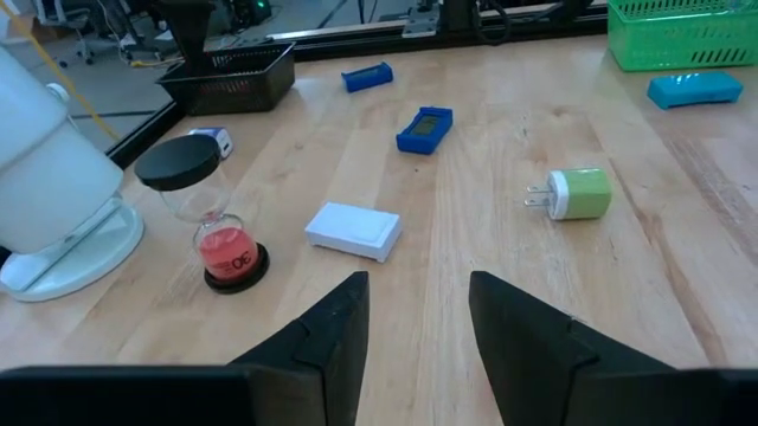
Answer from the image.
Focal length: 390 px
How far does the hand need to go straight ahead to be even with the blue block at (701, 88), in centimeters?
approx. 26.6 centimeters
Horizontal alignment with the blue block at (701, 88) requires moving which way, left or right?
right
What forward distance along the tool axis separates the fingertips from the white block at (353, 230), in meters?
approx. 0.150 meters
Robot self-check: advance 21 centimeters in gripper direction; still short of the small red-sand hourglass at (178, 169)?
no
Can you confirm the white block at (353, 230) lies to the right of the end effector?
no
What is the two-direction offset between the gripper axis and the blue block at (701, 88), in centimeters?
right 27.7 centimeters and up 4.8 centimeters
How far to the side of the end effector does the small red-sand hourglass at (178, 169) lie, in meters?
left 0.117 meters
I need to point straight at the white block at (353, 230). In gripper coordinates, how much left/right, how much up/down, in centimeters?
left 3.0 centimeters and down 4.4 centimeters
